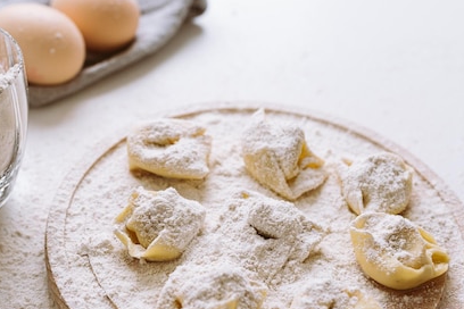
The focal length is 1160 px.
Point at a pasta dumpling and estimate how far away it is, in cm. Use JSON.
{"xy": [209, 302], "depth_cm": 47.1}
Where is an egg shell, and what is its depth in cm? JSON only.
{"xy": [42, 41], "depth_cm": 61.7}
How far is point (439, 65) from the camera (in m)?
0.66
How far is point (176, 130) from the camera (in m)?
0.56
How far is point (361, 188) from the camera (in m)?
0.53
